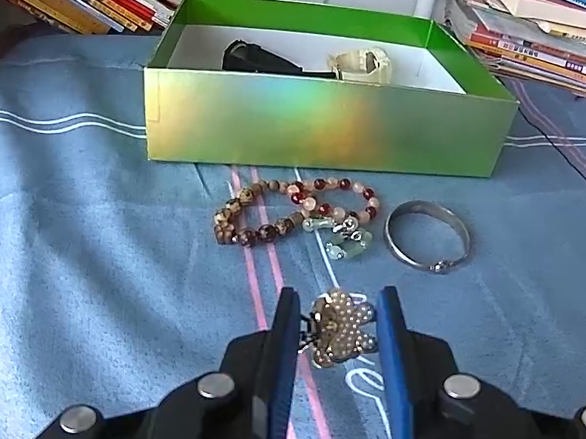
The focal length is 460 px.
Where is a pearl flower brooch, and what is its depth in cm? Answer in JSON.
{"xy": [339, 329], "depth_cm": 12.6}
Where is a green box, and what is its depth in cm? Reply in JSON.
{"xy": [328, 115], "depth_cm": 30.8}
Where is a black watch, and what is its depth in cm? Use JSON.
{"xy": [258, 58], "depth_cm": 43.7}
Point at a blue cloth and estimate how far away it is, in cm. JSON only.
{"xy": [3, 270], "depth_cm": 20.5}
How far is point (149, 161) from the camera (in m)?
0.308
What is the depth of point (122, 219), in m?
0.259
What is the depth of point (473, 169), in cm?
36.0
